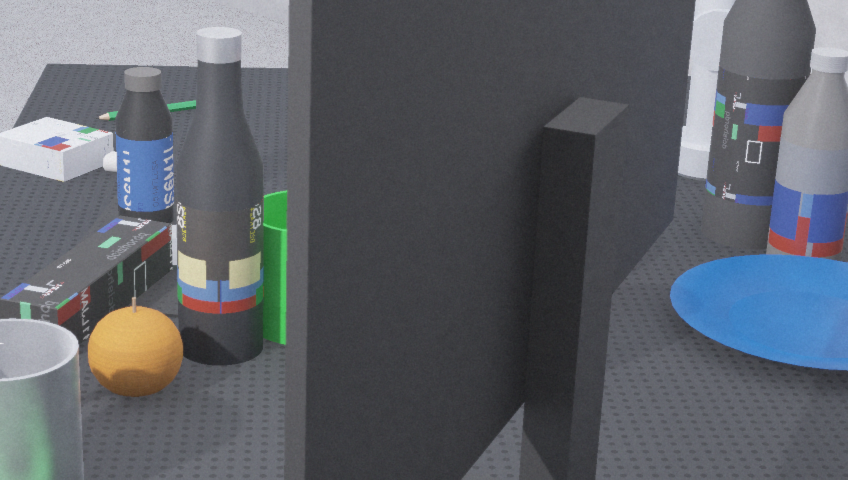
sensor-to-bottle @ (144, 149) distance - 1.34m
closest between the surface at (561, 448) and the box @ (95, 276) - the surface at (561, 448)
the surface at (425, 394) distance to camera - 0.67m
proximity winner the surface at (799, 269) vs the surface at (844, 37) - the surface at (799, 269)
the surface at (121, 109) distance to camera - 1.34m
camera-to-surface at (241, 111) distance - 1.09m
